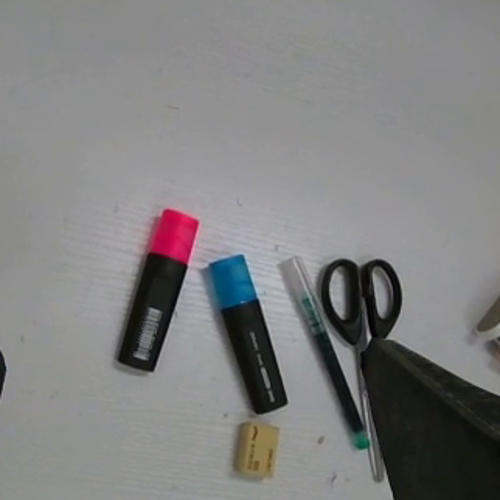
Input: The black-handled scissors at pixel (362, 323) would end up on which side, right or left, if the picture were turned through 360°?
Output: right
Input: If you listed the objects in the order a Hebrew reader scans a line, which comes first, the blue-capped highlighter at pixel (238, 300) or the black-handled scissors?
Output: the black-handled scissors
Input: Moving the pink-capped highlighter at pixel (165, 264) which way, left or right, would make it less off-centre in the picture?
Output: right
Input: The pink-capped highlighter at pixel (165, 264) would end up on which side, right or left, if the picture were turned through 180°?
Output: right
